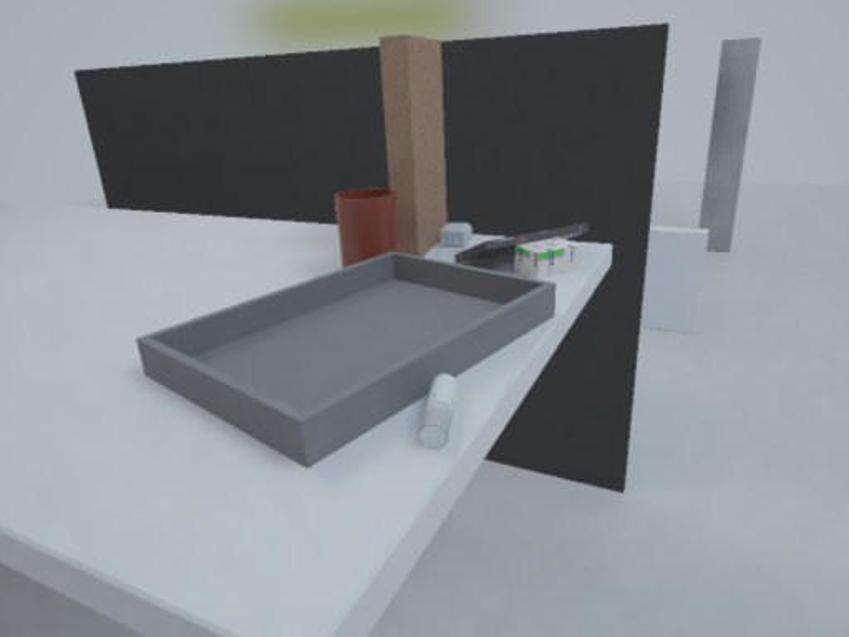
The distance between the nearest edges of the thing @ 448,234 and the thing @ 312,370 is 123 mm.
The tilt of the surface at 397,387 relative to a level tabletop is 90°.
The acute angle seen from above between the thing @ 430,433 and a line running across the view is 81°.
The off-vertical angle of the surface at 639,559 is 90°.
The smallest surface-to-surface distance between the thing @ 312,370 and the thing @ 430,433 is 5 mm.
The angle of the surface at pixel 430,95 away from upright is 0°.
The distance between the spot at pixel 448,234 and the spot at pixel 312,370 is 375 mm.
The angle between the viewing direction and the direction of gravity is 68°.
